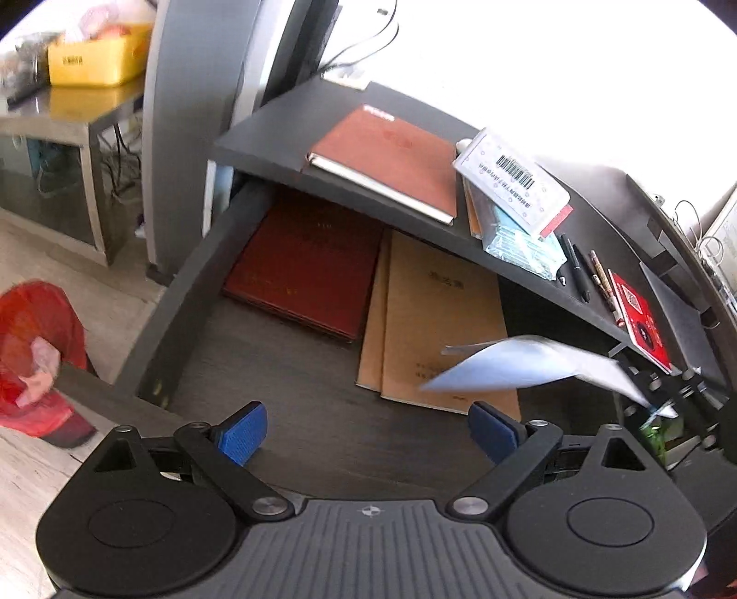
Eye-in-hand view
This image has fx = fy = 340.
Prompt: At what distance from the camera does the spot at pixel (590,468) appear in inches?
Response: 2.6

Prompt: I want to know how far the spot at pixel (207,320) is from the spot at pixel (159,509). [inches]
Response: 10.5

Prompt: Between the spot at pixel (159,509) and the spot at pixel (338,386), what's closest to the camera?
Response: spot at pixel (159,509)

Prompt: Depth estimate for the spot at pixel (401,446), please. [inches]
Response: 12.2

